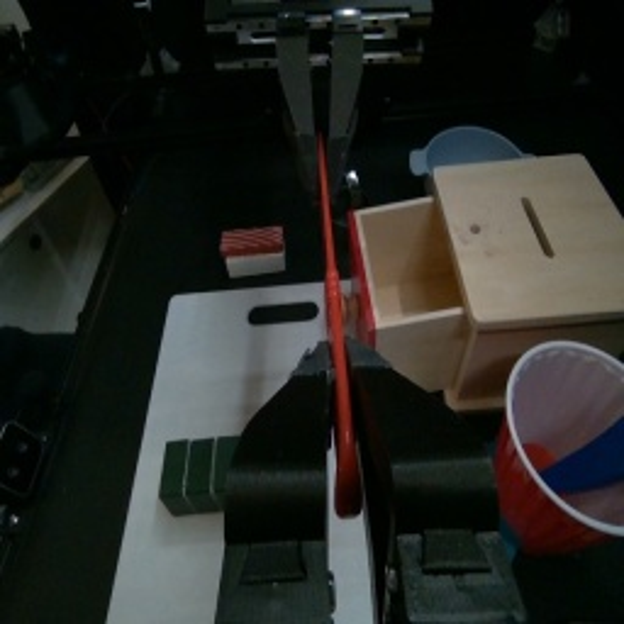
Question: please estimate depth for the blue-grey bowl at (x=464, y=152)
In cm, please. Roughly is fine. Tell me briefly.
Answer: Close to 52 centimetres.

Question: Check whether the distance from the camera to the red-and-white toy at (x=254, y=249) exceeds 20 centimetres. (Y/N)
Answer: Y

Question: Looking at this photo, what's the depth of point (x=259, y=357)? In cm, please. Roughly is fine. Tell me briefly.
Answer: It's 40 centimetres away.

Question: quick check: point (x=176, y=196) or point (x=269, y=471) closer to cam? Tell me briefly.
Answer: Pretty sure it's point (x=269, y=471).

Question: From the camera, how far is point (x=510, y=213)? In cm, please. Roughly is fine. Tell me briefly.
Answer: Around 34 centimetres.

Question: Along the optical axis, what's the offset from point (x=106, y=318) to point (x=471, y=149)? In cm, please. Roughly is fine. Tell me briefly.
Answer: By about 9 centimetres.

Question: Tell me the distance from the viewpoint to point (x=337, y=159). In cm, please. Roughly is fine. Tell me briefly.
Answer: Estimated at 23 centimetres.

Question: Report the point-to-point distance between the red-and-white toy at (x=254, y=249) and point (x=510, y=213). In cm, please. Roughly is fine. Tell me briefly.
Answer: My estimate is 26 centimetres.

